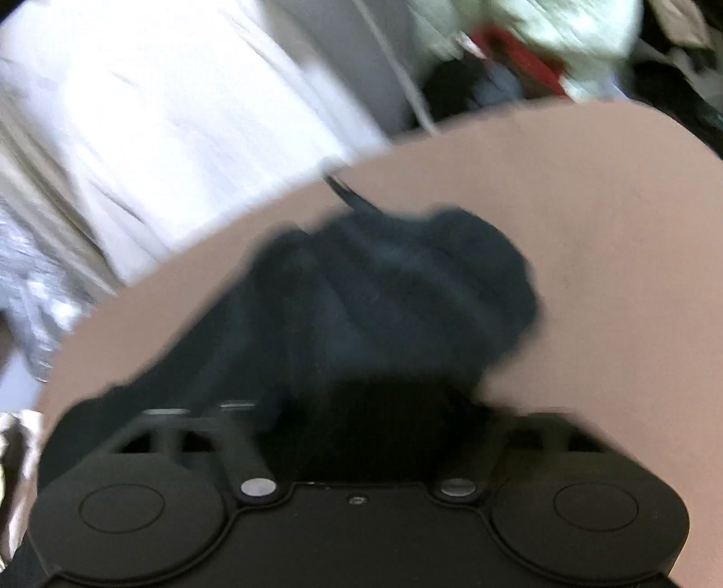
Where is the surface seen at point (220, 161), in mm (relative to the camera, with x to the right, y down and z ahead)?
(-276, -315, 599)

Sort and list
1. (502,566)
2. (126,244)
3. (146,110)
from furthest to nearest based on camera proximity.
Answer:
(126,244) → (146,110) → (502,566)

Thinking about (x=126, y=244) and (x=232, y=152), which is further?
(x=126, y=244)

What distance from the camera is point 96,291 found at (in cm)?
108.6

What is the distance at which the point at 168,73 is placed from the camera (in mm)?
484

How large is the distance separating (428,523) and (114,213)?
3.245 feet

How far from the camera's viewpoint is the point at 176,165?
0.60 meters

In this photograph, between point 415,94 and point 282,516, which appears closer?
point 282,516

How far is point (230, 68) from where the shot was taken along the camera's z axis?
1.629 ft

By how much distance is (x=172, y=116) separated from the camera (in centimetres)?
53.8

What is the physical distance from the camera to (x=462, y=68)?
1.963 feet

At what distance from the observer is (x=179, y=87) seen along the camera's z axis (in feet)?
1.66

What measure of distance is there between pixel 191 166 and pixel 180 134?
0.254 feet

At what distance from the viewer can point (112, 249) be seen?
2.679ft

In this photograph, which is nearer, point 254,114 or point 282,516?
point 282,516

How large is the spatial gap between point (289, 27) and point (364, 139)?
32.8 centimetres

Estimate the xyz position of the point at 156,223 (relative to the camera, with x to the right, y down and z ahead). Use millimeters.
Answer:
(-450, -212, 653)

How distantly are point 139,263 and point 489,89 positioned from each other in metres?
1.03

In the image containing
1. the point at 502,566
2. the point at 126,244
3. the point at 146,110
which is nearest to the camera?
the point at 502,566

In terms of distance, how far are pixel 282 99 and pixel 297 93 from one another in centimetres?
3.4

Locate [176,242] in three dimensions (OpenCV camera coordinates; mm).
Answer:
(-411, -171, 689)

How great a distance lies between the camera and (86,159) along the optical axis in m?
0.58

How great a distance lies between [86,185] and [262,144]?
0.54 m
